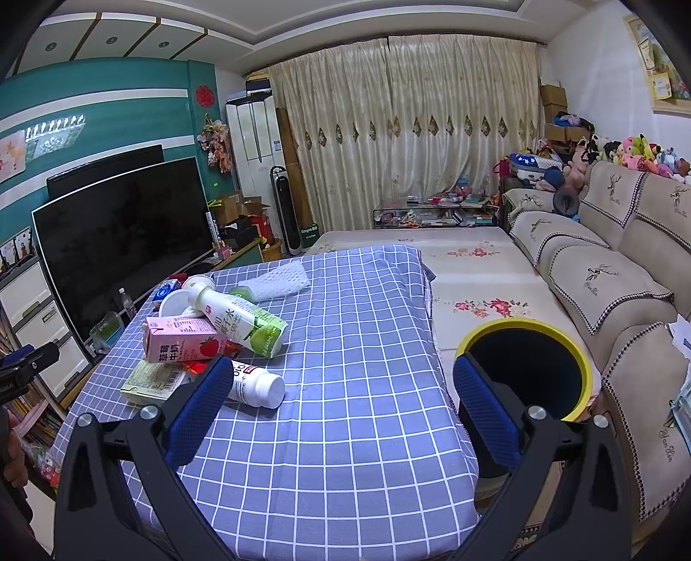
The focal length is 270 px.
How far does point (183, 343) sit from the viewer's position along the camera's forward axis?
0.964 feet

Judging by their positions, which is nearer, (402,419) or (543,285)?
(402,419)

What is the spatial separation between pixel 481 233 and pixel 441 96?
1.492m

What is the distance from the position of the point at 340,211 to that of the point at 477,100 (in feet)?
6.587

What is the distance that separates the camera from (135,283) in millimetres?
1382

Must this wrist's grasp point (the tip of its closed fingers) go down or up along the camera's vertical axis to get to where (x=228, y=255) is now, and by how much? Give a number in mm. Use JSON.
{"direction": "up", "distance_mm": 256}

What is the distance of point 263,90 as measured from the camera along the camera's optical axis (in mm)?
2107

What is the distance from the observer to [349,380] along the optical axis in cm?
29.7

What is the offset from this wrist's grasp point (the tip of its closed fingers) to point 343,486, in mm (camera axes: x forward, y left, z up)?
(52, 1, -139)

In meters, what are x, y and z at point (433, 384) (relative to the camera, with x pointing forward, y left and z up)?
(0.270, -0.100, -0.113)

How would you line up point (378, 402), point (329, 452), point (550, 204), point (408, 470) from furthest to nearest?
point (550, 204) → point (378, 402) → point (329, 452) → point (408, 470)

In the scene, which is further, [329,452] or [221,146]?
[221,146]

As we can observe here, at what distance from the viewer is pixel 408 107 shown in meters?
2.268

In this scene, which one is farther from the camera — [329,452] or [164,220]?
[164,220]

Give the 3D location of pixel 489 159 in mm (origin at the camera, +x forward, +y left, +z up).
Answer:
(2277, -1535, 1309)

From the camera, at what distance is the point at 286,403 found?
27.7cm

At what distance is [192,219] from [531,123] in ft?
11.134

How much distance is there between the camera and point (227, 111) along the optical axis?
2.090 meters

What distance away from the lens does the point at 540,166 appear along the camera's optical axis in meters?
1.616

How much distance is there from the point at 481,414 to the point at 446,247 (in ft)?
6.644

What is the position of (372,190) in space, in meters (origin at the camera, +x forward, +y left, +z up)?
(2.812, -0.322, 1.026)

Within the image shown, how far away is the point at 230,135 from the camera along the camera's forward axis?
220.5cm

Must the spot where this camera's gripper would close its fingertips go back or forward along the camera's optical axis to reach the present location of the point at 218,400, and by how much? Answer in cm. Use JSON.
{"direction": "back", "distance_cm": 4.3}

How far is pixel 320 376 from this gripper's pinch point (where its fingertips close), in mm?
199

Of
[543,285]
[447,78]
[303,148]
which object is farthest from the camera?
[303,148]

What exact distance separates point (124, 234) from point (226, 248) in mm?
866

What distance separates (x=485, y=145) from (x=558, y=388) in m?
2.739
